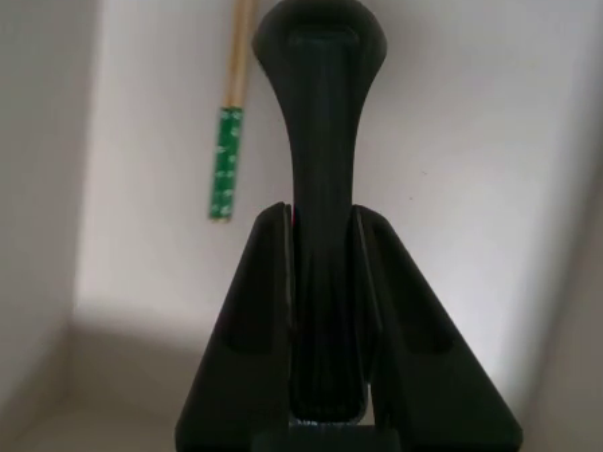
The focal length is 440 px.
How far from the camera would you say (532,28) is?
0.270 metres

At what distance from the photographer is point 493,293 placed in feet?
0.997

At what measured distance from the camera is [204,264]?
305 millimetres

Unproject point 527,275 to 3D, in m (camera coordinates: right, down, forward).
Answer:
(0.153, 0.034, 0.302)

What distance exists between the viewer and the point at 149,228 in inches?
11.85

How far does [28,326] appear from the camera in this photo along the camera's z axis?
0.266m

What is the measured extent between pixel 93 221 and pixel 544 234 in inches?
12.11

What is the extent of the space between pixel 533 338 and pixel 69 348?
13.01 inches

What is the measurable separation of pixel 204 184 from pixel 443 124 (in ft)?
0.535

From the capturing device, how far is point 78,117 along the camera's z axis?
0.274 metres

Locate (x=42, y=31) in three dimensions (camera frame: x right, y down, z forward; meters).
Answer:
(-0.138, -0.104, 0.229)

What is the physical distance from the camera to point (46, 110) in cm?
24.4

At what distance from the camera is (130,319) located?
0.312 m

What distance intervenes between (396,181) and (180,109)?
0.494 feet
